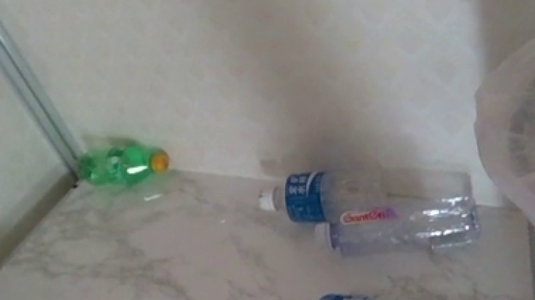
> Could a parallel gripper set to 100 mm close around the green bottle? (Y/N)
Y.
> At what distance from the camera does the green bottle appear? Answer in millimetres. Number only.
894
